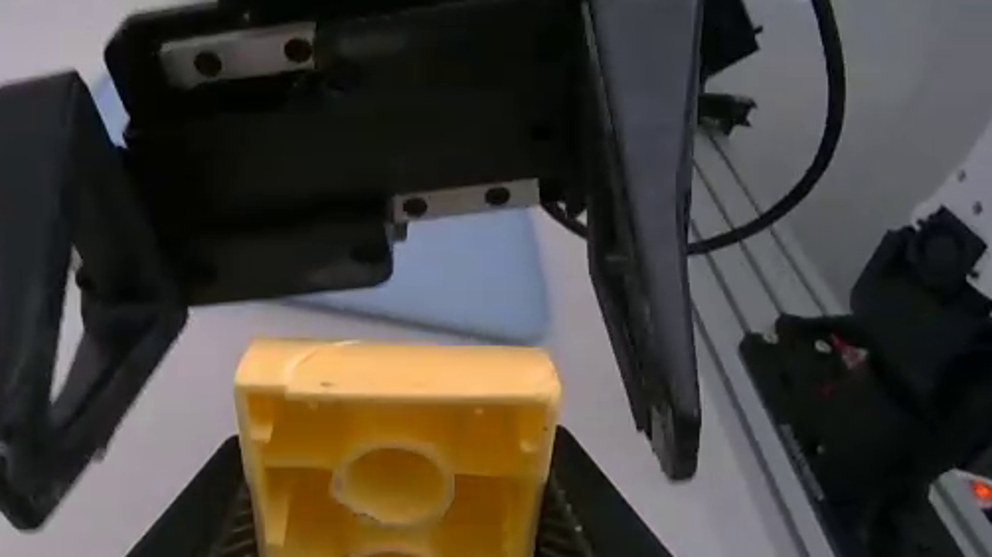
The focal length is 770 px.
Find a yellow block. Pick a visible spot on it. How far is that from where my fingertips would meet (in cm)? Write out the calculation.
Where the fingertips would meet: pixel (396, 475), depth ≈ 9.5 cm
Yellow block: pixel (396, 459), depth ≈ 7.7 cm
Forward = object depth - fingertip depth = 7.7 - 9.5 = -1.8 cm
Right of the fingertips ≈ 0.0 cm
Down from the fingertips ≈ -0.8 cm
Straight-line distance = √(forward² + right² + down²) = √((-1.8)² + 0.0² + (-0.8)²) = 2.0 cm
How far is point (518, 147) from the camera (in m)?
0.161
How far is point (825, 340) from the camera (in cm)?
53.2
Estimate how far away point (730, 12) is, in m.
0.229
